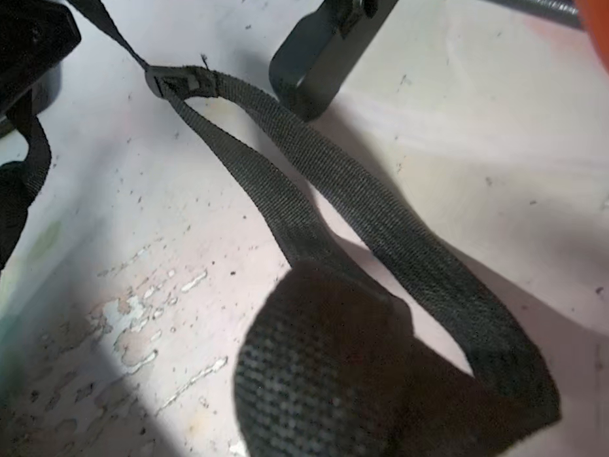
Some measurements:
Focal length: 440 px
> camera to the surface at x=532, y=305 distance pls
about 0.169 m
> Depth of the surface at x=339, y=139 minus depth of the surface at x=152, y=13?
about -0.110 m
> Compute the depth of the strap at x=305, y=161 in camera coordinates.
about 0.211 m
